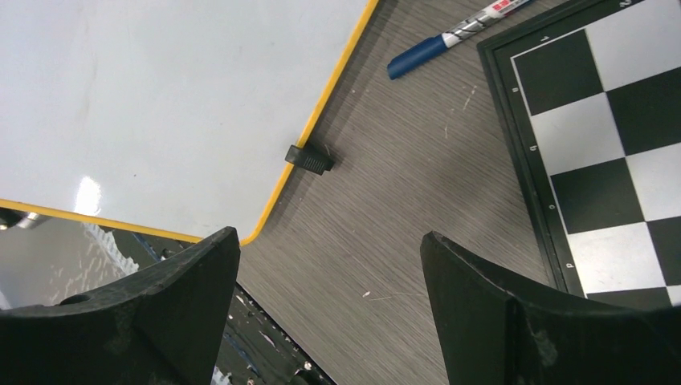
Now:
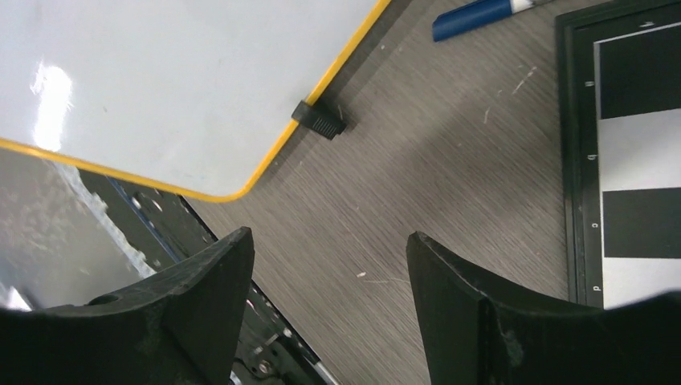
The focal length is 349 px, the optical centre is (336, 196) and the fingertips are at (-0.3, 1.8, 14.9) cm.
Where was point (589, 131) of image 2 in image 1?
[525, 126]
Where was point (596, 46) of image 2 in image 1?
[512, 60]
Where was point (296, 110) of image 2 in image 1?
[288, 153]
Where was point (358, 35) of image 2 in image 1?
[331, 83]
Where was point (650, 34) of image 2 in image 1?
[550, 45]
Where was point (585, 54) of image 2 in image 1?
[506, 68]
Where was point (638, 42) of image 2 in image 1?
[543, 51]
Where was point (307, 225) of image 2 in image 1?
[313, 255]
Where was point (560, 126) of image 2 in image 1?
[503, 126]
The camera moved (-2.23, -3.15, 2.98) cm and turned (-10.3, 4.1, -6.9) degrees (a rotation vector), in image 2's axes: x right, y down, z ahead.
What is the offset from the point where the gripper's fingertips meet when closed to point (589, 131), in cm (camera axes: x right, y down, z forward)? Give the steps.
In image 1: (525, 126)
Lens distortion: small
Without the rotation = (525, 126) rotated by (10.3, -4.1, 6.9) degrees = (513, 84)
Disparity in x = 513 - 589 = -76 px
Pixels from centre = 513 - 336 = 177 px
Depth = (focal length · move right - pixels from centre · move ahead) / disparity = (349 · (-2.23) - 177 · 2.98) / (-76) = (-778.27 - 527.46) / (-76) = -1305.73 / (-76) = 17.2 cm
Right of the camera ≈ 12.7 cm
Down from the camera ≈ -3.2 cm
From the fingertips = (right, down, depth) - fingertips = (12.7, -3.2, 17.2) - (-0.3, 1.8, 14.9) = (13.0, -5.0, 2.3) cm
If I closed now, would that point be between the fingertips? no
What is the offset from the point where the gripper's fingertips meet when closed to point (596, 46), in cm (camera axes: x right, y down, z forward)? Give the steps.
In image 1: (512, 60)
Lens distortion: small
Without the rotation = (512, 60) rotated by (10.3, -4.1, 6.9) degrees = (514, 11)
Disparity in x = 514 - 596 = -82 px
Pixels from centre = 514 - 336 = 178 px
Depth = (focal length · move right - pixels from centre · move ahead) / disparity = (349 · (-2.23) - 178 · 2.98) / (-82) = (-778.27 - 530.44) / (-82) = -1308.71 / (-82) = 16.0 cm
Right of the camera ≈ 12.1 cm
Down from the camera ≈ -7.0 cm
From the fingertips = (right, down, depth) - fingertips = (12.1, -7.0, 16.0) - (-0.3, 1.8, 14.9) = (12.4, -8.8, 1.1) cm
If I closed now, would that point be between the fingertips? no
